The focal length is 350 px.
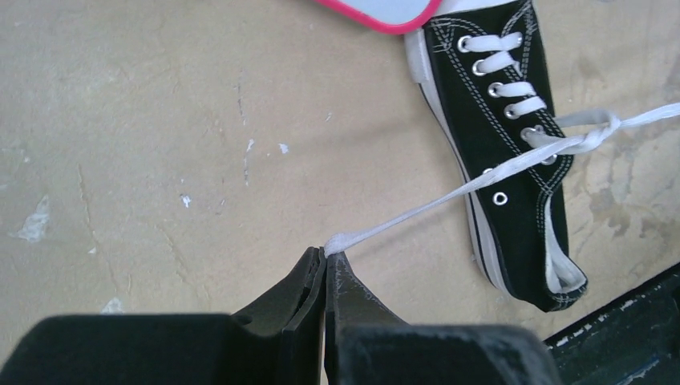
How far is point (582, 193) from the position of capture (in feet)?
0.911

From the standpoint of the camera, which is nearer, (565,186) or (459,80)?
(459,80)

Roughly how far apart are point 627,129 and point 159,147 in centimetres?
35.5

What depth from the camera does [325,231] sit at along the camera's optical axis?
0.240m

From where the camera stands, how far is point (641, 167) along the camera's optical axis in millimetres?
286

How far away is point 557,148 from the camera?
197mm

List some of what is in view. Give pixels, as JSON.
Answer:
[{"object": "crossing", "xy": [597, 130]}]

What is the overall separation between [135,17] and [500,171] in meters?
0.238

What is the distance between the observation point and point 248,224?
229 millimetres

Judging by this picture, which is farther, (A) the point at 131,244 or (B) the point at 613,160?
(B) the point at 613,160

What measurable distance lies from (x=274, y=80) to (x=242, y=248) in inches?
4.43

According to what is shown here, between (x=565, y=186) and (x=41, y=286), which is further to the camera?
(x=565, y=186)

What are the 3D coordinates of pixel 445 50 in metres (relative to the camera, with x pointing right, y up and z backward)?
(0.061, 0.088, -0.209)

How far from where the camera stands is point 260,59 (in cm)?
22.0

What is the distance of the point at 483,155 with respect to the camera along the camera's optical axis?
0.730ft

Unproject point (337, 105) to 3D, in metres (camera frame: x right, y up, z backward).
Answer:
(-0.005, 0.061, -0.233)

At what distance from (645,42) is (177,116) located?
1.179 feet

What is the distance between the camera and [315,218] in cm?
23.8
